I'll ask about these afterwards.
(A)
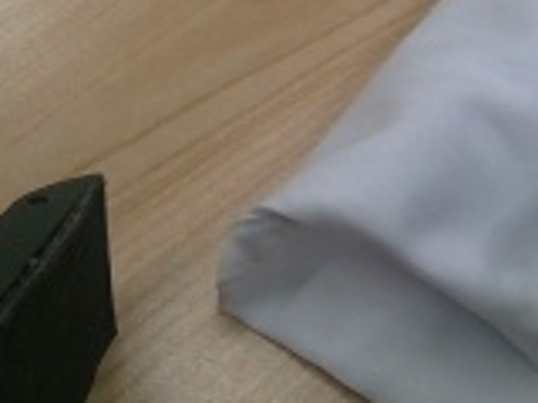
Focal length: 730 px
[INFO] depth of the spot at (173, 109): 13.3cm
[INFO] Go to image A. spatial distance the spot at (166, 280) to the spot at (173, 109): 3.4cm
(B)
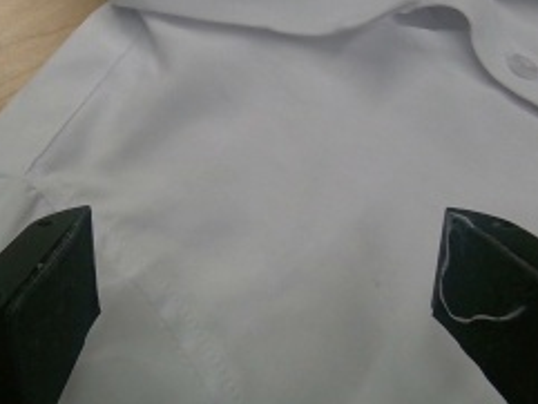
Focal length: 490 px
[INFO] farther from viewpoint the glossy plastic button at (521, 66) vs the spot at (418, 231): The glossy plastic button at (521, 66)
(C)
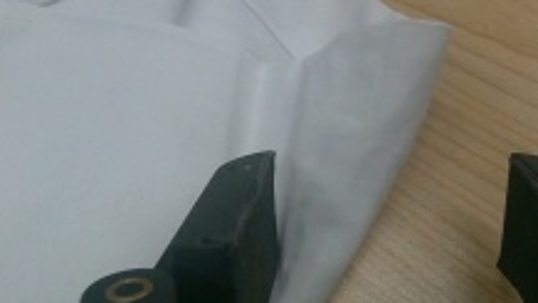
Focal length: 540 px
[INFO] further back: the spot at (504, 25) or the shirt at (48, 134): The spot at (504, 25)
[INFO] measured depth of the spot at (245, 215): 7.5cm
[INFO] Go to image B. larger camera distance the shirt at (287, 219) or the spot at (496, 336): The shirt at (287, 219)
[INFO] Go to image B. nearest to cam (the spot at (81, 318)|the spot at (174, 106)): The spot at (81, 318)
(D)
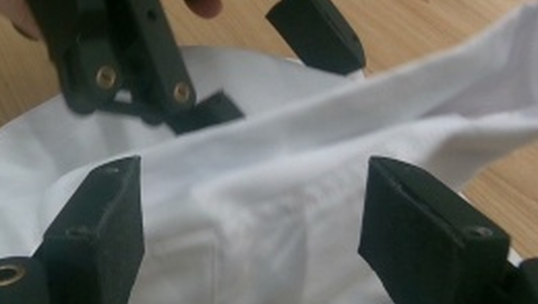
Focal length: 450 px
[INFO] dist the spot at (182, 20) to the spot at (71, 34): 18.7cm
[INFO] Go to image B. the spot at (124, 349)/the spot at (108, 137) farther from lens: The spot at (108, 137)
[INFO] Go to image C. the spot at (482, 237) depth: 10.8cm
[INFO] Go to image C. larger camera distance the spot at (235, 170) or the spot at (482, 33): The spot at (482, 33)
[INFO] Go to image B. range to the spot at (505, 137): 14.9cm
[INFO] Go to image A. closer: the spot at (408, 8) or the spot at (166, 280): The spot at (166, 280)
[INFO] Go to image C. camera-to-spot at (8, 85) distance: 11.3cm
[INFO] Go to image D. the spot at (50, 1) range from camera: 11.3cm
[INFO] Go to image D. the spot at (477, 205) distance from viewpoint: 21.9cm
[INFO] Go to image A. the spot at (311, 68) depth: 13.8cm
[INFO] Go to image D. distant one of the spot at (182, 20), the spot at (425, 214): The spot at (182, 20)
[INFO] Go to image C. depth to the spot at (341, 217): 9.3cm
